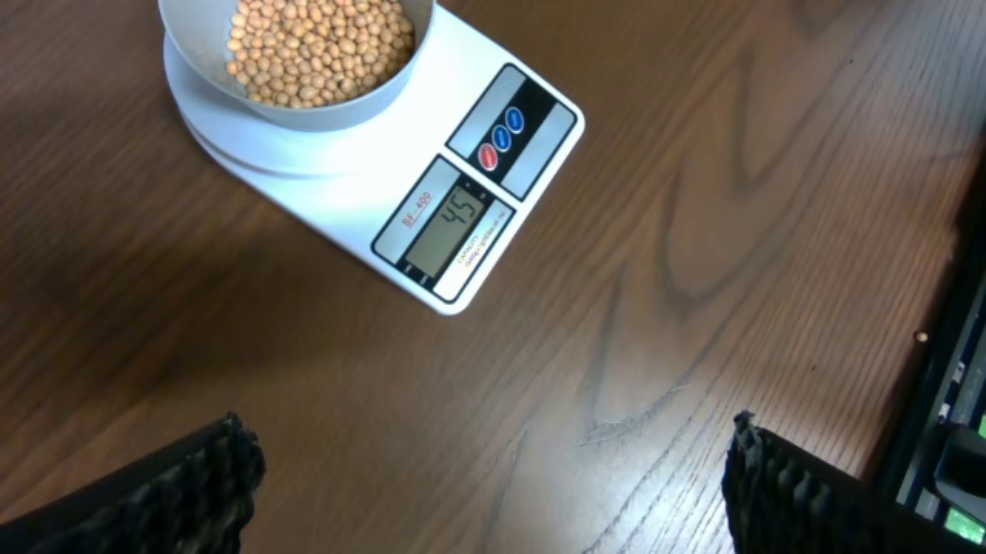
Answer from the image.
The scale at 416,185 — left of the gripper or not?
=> Yes
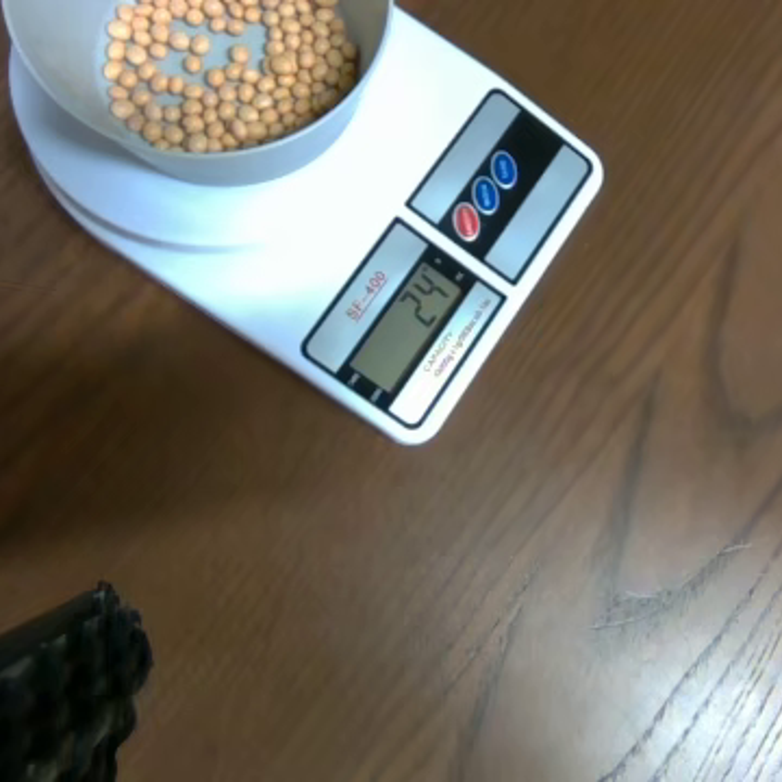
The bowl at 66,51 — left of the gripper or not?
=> Yes
